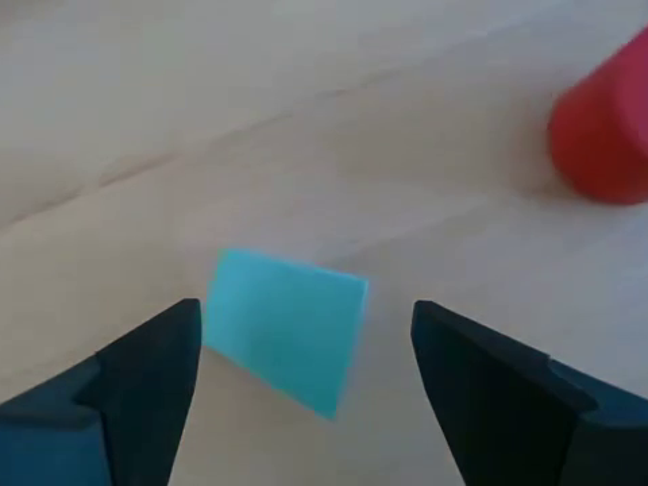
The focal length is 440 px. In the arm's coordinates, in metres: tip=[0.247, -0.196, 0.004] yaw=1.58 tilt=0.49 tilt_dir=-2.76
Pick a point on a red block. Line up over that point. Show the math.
Red block: pixel (631, 128)
Where the gripper would land: (310, 313)
Gap right in the picture ≈ 0.069 m
Gap up in the picture ≈ 0.041 m
Picture right, in the arm's axes = (cos(yaw), sin(yaw)) = (cos(1.58), sin(1.58)) = (-0.009, 1.000)
Picture up, in the arm's axes = (-sin(yaw), cos(yaw)) = (-1.000, -0.009)
Move = gap right × picture right + gap up × picture up = 0.069 × (-0.009, 1.000) + 0.041 × (-1.000, -0.009) = (-0.042, 0.069) m
Target = tip + move = (0.247, -0.196) + (-0.042, 0.069) = (0.205, -0.127) m
Distance to move = √((-0.042)² + 0.069²) = 0.081 m
Already lined up (within 0.02 m)? 0.081 ≥ 0.02, so no
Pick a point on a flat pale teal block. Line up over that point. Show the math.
Flat pale teal block: pixel (285, 331)
Where the gripper would land: (310, 313)
Gap right in the picture ≈ -0.006 m
Gap up in the picture ≈ -0.004 m
Picture right, in the arm's axes = (cos(yaw), sin(yaw)) = (cos(1.58), sin(1.58)) = (-0.009, 1.000)
Picture up, in the arm's axes = (-sin(yaw), cos(yaw)) = (-1.000, -0.009)
Move = gap right × picture right + gap up × picture up = -0.006 × (-0.009, 1.000) + (-0.004) × (-1.000, -0.009) = (0.004, -0.006) m
Target = tip + move = (0.247, -0.196) + (0.004, -0.006) = (0.251, -0.202) m
Distance to move = √(0.004² + (-0.006)²) = 0.007 m
Already lined up (within 0.02 m)? 0.007 < 0.02, so yes
